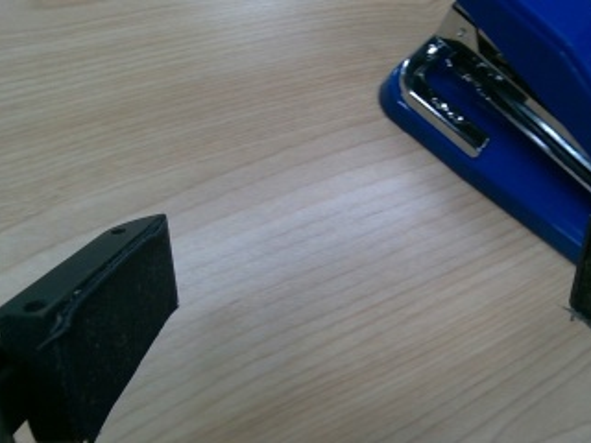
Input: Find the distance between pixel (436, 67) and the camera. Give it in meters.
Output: 0.158 m
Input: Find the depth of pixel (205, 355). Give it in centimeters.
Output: 13.4 cm
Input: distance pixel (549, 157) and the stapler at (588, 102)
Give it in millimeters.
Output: 34 mm
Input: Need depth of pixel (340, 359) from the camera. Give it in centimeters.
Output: 13.4 cm
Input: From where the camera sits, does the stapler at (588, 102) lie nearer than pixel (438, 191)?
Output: Yes
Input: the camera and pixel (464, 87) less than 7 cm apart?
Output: No
